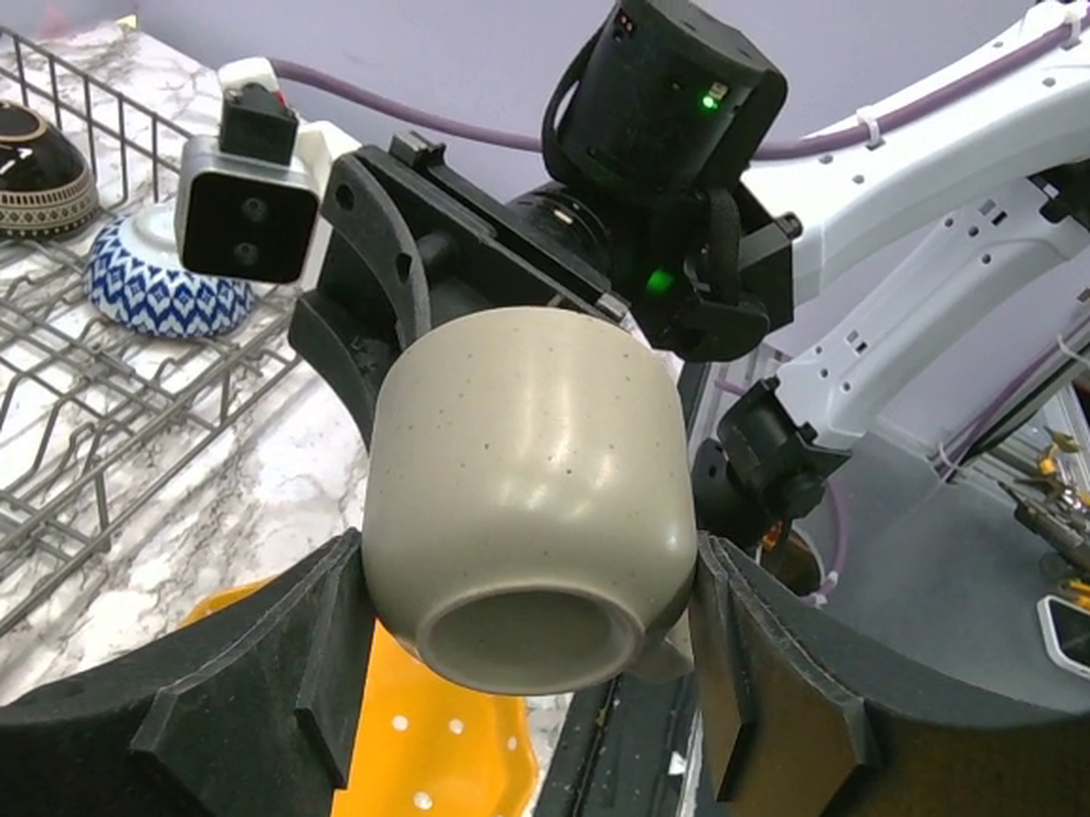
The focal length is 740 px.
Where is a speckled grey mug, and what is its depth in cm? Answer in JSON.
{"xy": [532, 538], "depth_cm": 11.4}
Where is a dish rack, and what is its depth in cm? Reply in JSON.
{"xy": [83, 414], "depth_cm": 47.6}
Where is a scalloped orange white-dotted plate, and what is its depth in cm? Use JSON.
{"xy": [444, 772], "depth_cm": 37.4}
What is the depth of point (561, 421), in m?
0.123
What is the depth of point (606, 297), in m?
0.227
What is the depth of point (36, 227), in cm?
53.2
